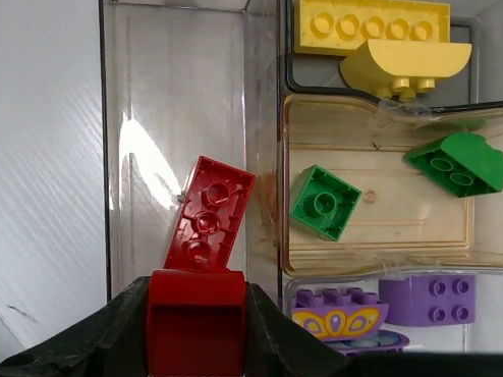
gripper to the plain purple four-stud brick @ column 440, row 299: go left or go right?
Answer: Right
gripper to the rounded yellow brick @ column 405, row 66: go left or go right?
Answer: Right
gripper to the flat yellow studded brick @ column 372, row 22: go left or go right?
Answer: Right
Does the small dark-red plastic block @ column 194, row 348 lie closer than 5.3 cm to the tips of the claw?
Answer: Yep
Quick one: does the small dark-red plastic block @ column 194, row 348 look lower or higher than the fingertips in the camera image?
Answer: Lower
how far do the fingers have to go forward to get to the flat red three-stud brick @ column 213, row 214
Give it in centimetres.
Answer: 6.3 cm
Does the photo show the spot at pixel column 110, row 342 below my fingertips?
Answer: Yep
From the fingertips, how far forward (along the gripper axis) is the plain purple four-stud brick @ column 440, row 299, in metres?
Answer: 0.045 m
